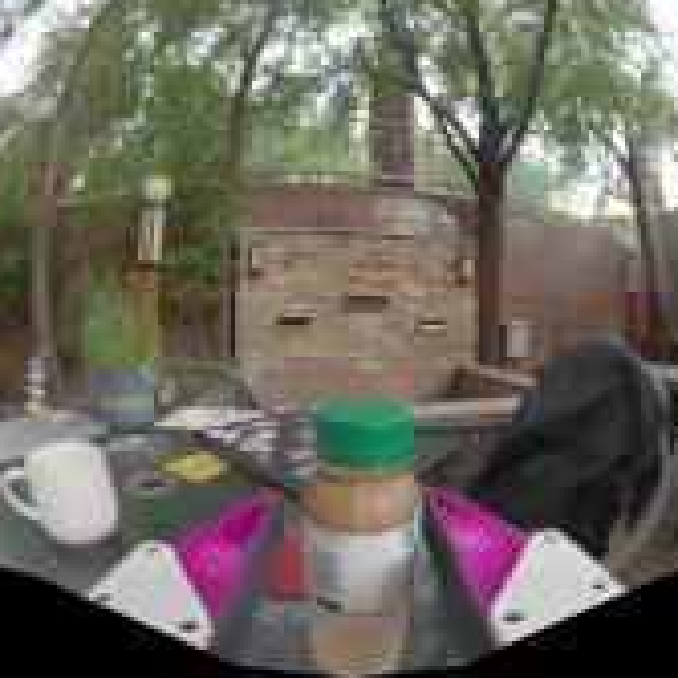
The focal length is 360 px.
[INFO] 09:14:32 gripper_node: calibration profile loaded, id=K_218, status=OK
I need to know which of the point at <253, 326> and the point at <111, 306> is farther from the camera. point at <253, 326>
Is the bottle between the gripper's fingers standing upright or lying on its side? The bottle is standing upright.
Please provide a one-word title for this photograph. Patio
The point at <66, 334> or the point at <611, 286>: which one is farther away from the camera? point at <611, 286>
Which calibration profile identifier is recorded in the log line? The recorded calibration profile identifier is K_218.
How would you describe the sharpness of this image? The image is rather soft and low in resolution, with fine details appearing blurred.
